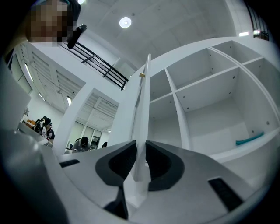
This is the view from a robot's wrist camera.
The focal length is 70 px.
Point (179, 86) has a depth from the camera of 0.57 metres.
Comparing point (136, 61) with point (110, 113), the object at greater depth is point (136, 61).
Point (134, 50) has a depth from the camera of 2.90 metres.
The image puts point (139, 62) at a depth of 3.51 metres.
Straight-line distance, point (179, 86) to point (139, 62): 3.98 metres.
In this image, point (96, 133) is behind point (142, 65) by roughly 1.87 metres.
